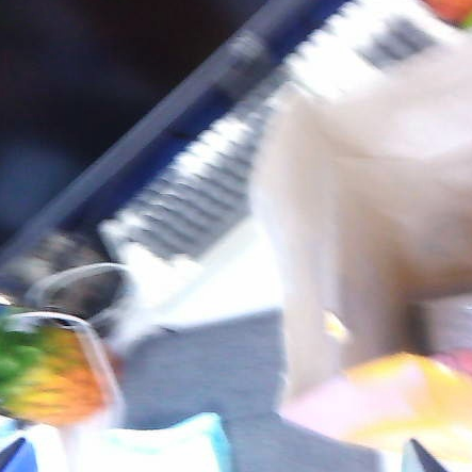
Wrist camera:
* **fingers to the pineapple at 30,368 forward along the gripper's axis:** 11 inches
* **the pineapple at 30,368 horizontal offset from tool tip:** 8 inches to the left
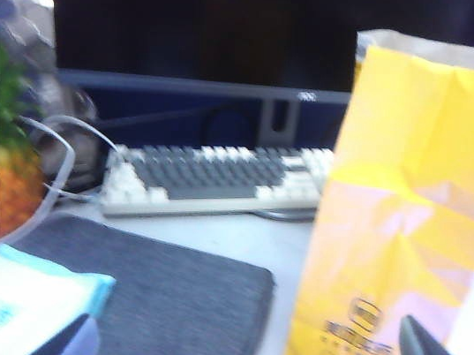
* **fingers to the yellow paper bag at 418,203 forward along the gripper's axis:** 5 inches
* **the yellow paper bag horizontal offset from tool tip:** 3 inches to the right
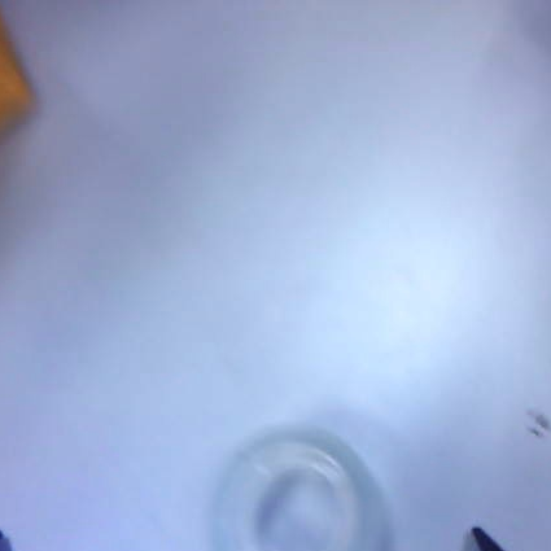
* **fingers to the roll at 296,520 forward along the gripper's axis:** 2 inches
